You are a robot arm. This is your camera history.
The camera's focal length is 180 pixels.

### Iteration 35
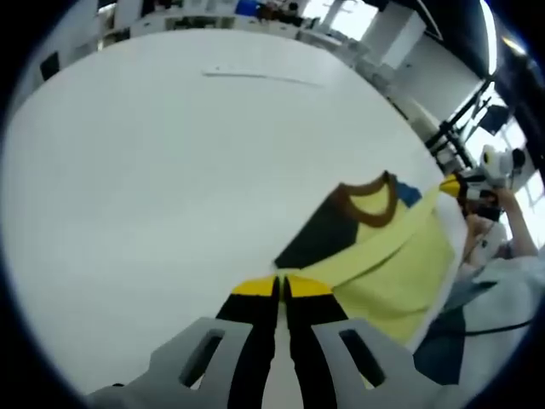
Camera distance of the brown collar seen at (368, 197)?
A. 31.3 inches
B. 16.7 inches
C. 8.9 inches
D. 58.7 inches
C.
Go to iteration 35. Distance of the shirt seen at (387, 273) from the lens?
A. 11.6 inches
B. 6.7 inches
B.

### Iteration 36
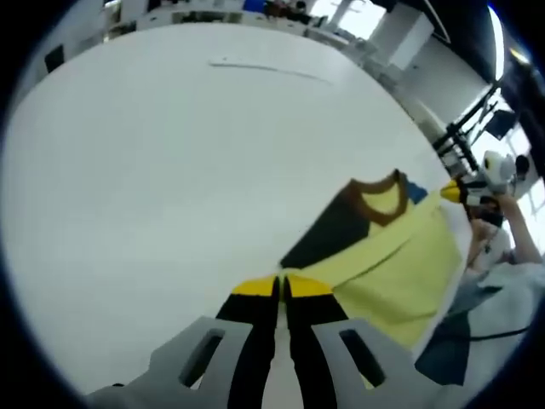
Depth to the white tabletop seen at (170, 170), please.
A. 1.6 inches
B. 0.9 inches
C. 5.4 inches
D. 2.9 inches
C.
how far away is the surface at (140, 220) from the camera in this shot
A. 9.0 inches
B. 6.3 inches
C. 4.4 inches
C.
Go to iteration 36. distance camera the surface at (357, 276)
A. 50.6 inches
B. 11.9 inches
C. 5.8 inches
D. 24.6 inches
C.
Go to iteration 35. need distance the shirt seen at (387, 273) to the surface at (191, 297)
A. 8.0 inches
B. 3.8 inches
A.
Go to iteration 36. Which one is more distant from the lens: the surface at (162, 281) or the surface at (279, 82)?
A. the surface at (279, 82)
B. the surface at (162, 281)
A.
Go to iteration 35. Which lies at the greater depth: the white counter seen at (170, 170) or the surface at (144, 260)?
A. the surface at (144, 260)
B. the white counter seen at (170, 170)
B.
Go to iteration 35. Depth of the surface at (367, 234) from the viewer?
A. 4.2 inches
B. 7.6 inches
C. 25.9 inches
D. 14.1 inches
B.
